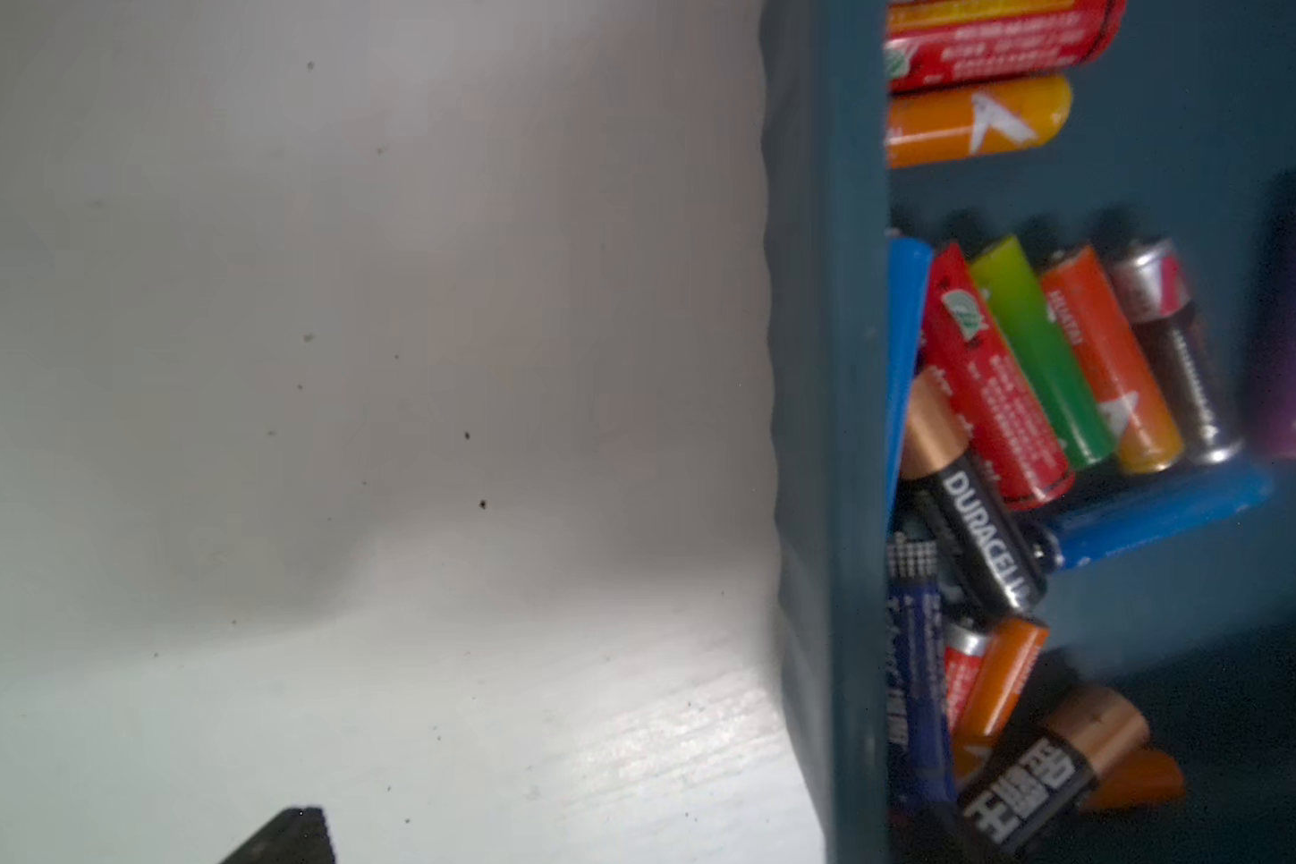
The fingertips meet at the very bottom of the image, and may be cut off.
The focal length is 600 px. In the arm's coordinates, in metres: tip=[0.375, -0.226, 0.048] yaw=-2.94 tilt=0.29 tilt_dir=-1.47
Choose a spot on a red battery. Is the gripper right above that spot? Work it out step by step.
Red battery: pixel (964, 350)
Where the gripper would land: (616, 707)
Gap right in the image: about 0.061 m
Gap up in the image: about 0.070 m
Image right, in the arm's axes = (cos(yaw), sin(yaw)) = (cos(-2.94), sin(-2.94)) = (-0.980, -0.200)
Image up, in the arm's axes = (-sin(yaw), cos(yaw)) = (0.200, -0.980)
Move = gap right * image right + gap up * image up = 0.061 * (-0.980, -0.200) + 0.070 * (0.200, -0.980) = (-0.046, -0.081) m
Target = tip + move = (0.375, -0.226) + (-0.046, -0.081) = (0.329, -0.307) m
Distance to move = sqrt((-0.046)^2 + (-0.081)^2) = 0.093 m
Lined up (within 0.02 m)? 0.093 >= 0.02, so no
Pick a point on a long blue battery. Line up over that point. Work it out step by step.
Long blue battery: pixel (917, 726)
Where the gripper would land: (616, 707)
Gap right in the image: about 0.055 m
Gap up in the image: about 0.006 m, ignoring height (the point only appears below the landing spot because of the viewpoint)
Image right, in the arm's axes = (cos(yaw), sin(yaw)) = (cos(-2.94), sin(-2.94)) = (-0.980, -0.200)
Image up, in the arm's axes = (-sin(yaw), cos(yaw)) = (0.200, -0.980)
Move = gap right * image right + gap up * image up = 0.055 * (-0.980, -0.200) + 0.006 * (0.200, -0.980) = (-0.053, -0.017) m
Target = tip + move = (0.375, -0.226) + (-0.053, -0.017) = (0.322, -0.243) m
Distance to move = sqrt((-0.053)^2 + (-0.017)^2) = 0.056 m
Lined up to begin with (within 0.02 m)? 0.056 >= 0.02, so no
